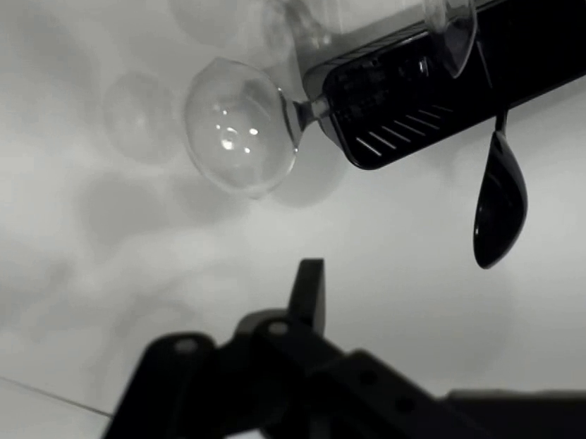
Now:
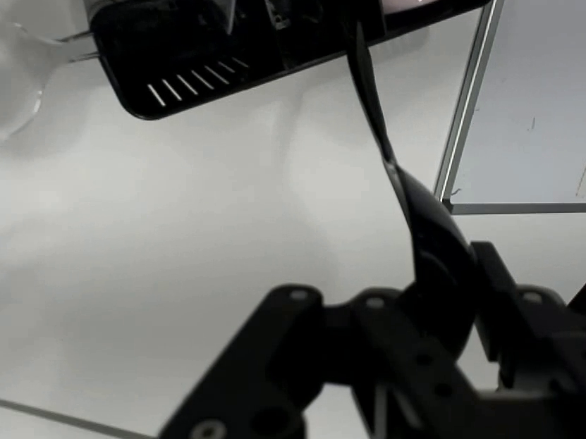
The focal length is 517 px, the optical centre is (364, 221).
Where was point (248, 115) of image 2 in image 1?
[433, 160]
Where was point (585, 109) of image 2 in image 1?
out of view
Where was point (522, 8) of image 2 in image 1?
out of view
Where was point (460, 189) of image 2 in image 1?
out of view
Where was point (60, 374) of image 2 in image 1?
hidden
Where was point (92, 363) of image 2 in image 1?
hidden
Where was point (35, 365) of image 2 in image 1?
hidden
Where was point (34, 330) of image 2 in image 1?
hidden
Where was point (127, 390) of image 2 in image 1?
hidden
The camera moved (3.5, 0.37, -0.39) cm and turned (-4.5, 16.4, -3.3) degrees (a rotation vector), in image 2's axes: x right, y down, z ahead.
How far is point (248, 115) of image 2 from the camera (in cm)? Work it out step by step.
Match in image 1: (433, 160)
Lens distortion: small
With the camera's turn undone = (433, 160) rotated by (4.5, -16.4, 3.3) degrees = (289, 118)
Parallax in x = 289 − 248 = 41 px
Pixels from centre = 289 − 364 = -75 px
Depth = (focal length × move right − pixels from centre × move ahead) / parallax = (517 × 3.5 − (-75) × (-0.39)) / 41 = (1809.5 − 29.25) / 41 = 1780.25 / 41 = 43.4 cm
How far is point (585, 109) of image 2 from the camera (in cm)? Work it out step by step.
Match in image 1: out of view, so can't triangulate
Depth by eye ≈ 63.3 cm
